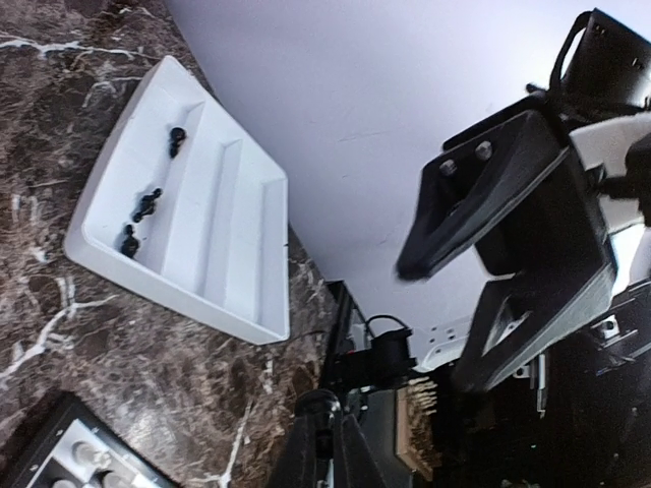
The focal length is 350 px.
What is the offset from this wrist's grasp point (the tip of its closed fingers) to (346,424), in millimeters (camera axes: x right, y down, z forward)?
(5, -8, -10)

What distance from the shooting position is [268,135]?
0.607m

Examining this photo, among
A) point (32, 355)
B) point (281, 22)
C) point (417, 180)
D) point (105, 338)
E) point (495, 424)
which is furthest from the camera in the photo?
point (495, 424)

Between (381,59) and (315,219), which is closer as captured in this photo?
(381,59)

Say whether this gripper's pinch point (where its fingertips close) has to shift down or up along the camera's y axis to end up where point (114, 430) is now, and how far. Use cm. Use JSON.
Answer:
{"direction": "down", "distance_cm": 8.9}

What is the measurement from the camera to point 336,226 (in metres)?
0.677

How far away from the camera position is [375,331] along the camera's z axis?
31.51 inches

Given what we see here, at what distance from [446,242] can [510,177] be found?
0.035 meters

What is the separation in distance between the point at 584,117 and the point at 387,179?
47.2cm

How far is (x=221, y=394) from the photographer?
0.330 meters

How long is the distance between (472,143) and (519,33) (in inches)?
19.74

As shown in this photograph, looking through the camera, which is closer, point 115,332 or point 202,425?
point 115,332

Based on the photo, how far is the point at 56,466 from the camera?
14.7cm

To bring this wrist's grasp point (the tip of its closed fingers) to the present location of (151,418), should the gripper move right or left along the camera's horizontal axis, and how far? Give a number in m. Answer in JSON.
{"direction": "left", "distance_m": 0.142}

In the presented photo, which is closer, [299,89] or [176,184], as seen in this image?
[176,184]

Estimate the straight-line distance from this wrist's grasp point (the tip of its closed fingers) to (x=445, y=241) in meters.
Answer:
0.067

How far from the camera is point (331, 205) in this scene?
0.658 meters

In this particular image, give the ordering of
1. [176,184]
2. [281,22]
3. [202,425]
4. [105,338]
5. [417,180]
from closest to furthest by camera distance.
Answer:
[105,338]
[202,425]
[176,184]
[281,22]
[417,180]

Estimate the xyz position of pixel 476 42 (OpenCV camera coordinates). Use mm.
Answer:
(261, -332, 463)

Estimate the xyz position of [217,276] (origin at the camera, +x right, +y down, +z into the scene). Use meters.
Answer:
(-0.106, 0.032, 0.362)

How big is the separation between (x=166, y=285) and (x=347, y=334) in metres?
0.446

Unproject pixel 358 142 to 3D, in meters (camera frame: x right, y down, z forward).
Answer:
(0.073, -0.179, 0.589)

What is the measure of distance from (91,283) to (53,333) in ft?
0.184

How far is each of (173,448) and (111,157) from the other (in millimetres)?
255

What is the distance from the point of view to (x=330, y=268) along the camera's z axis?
0.731 metres

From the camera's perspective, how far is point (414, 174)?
23.69 inches

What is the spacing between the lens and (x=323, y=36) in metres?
0.504
